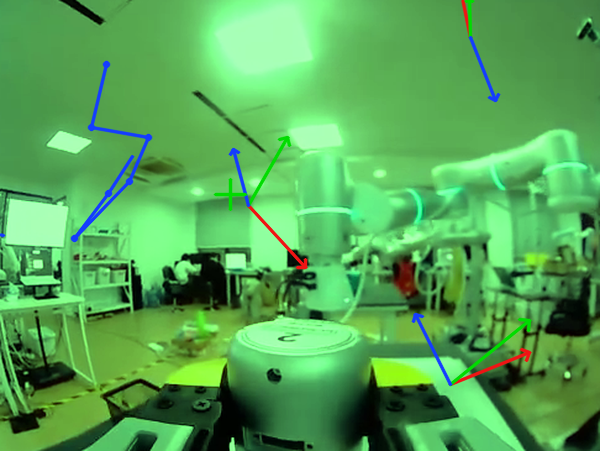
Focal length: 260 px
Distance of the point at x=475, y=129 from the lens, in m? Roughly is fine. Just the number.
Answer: 2.7
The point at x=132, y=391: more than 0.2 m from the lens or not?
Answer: yes
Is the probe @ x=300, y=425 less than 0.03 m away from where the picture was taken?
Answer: no
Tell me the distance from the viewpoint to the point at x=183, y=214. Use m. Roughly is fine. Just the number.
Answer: 5.7
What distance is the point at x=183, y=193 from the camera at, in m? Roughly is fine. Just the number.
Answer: 5.3
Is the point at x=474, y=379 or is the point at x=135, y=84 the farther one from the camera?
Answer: point at x=135, y=84
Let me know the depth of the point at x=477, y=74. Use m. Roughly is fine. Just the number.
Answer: 1.7
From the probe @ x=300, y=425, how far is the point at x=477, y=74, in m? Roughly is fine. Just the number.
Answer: 2.8
